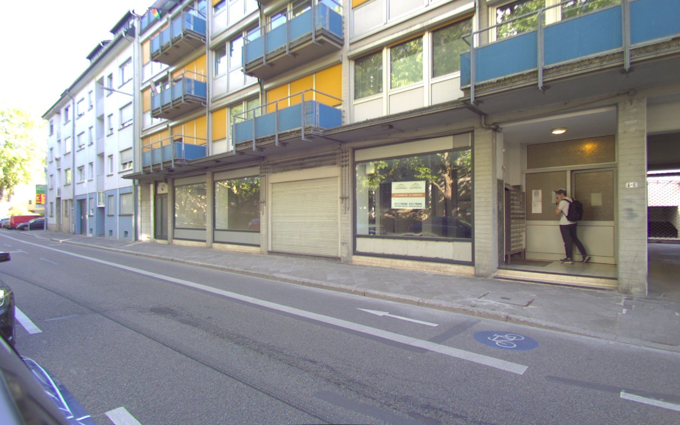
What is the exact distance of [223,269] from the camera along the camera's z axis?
10583mm

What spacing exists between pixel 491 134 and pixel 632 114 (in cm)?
237

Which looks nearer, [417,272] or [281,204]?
[417,272]

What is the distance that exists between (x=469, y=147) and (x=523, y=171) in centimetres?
246

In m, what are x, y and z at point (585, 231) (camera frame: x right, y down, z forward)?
(6.23, 0.49, 8.80)

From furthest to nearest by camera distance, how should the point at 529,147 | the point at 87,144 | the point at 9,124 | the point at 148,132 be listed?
the point at 9,124 > the point at 87,144 > the point at 148,132 > the point at 529,147

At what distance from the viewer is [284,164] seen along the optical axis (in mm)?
12486

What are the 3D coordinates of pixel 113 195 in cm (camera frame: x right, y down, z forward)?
(-1521, -105, 2432)

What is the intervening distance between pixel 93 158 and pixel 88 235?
5.98 m

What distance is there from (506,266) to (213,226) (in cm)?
1218

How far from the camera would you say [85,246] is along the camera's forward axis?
20681mm

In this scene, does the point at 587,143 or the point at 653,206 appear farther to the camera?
the point at 587,143

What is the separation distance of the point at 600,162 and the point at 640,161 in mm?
2589

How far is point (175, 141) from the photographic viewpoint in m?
18.3

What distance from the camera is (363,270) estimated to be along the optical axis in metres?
9.32

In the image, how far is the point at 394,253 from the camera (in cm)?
953

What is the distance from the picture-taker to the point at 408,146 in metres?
9.25

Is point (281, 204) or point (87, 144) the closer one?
point (281, 204)

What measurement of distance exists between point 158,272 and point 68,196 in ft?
98.7

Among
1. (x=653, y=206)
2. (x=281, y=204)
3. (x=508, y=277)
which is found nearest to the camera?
(x=653, y=206)

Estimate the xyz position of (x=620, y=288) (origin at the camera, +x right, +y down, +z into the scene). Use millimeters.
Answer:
(5249, 1384, 6491)

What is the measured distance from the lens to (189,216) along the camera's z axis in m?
19.1

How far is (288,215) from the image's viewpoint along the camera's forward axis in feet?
40.7
